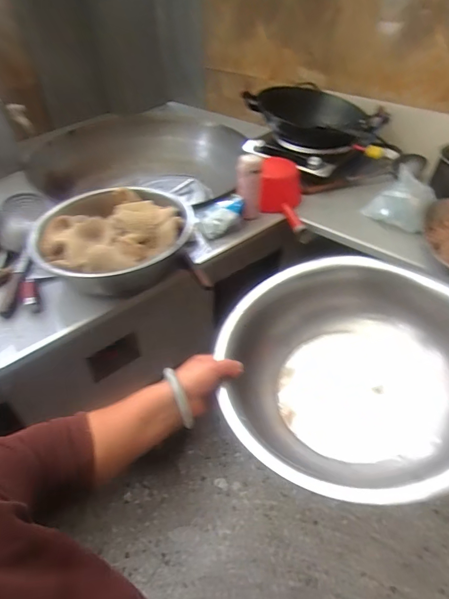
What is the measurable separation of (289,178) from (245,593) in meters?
1.242

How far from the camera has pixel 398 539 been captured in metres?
1.184

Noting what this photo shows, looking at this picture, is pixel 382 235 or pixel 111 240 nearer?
pixel 111 240

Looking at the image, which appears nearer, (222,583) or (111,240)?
(111,240)

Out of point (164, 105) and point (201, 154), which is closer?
point (201, 154)

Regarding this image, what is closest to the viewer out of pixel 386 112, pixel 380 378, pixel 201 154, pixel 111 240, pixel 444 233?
pixel 380 378

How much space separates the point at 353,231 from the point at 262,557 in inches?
41.15

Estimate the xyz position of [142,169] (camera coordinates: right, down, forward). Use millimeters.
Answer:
(-384, -605, 1733)

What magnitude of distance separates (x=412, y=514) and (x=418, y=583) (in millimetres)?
189

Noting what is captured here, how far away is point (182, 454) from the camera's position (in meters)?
1.370

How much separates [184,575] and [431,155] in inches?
61.71

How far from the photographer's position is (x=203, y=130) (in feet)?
5.459

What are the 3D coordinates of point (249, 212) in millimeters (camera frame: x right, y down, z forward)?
(77, -264, 1128)

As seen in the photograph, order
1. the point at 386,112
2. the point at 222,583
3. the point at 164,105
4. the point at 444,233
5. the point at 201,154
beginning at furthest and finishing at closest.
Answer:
the point at 164,105
the point at 201,154
the point at 386,112
the point at 222,583
the point at 444,233

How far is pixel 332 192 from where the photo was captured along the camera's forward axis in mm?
1235

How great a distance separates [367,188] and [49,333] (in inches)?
42.58

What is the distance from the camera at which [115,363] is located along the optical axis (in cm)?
106.3

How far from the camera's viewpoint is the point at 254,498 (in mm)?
1270

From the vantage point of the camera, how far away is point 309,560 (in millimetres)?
1137

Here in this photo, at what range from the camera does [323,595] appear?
1.078m

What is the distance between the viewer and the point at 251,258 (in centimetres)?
117.0

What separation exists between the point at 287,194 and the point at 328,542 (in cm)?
111.3

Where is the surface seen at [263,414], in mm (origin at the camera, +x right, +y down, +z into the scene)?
(56, 167, 543)
